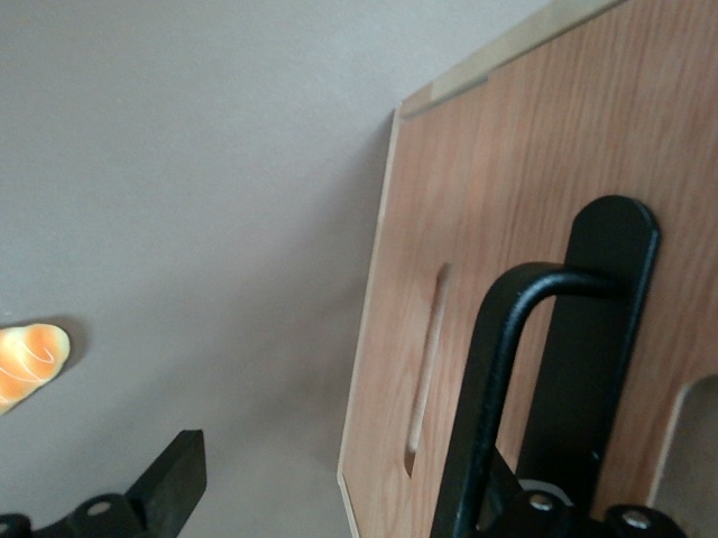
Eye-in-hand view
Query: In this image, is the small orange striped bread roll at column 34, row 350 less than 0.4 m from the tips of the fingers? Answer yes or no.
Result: yes
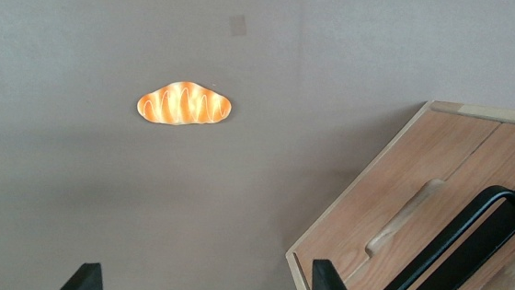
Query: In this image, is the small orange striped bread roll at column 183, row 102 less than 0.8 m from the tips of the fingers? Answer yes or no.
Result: yes
